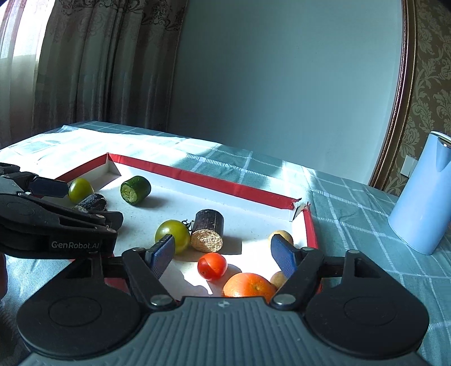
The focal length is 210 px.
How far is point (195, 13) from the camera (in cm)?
97.4
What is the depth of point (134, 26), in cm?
73.9
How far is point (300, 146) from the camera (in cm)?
100.5
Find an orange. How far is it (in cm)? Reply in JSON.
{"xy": [248, 285], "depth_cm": 14.7}
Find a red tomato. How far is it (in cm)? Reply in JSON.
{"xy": [211, 266], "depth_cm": 17.6}
